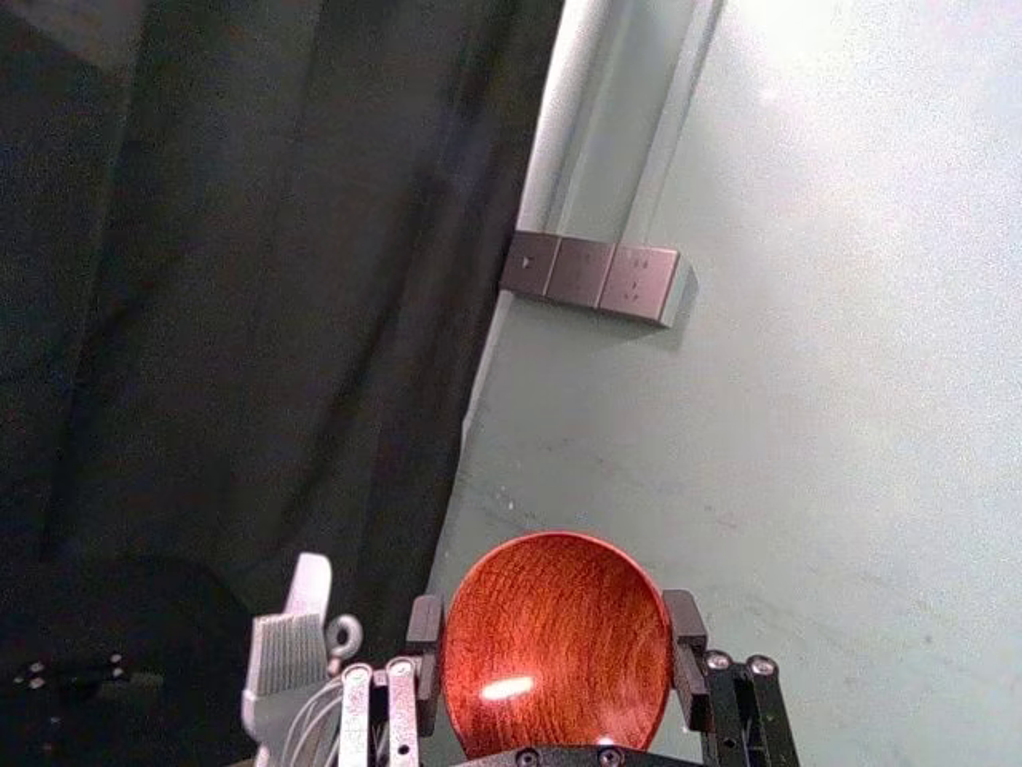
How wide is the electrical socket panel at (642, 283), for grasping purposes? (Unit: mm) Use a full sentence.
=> To grasp the electrical socket panel at (642, 283), the gripper must open about 82 mm.
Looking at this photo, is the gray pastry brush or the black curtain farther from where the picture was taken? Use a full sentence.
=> Of the gray pastry brush and the black curtain, the one sitting further away is the black curtain.
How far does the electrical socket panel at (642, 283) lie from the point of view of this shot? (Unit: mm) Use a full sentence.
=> In camera coordinates, the electrical socket panel at (642, 283) has a depth of 764 mm.
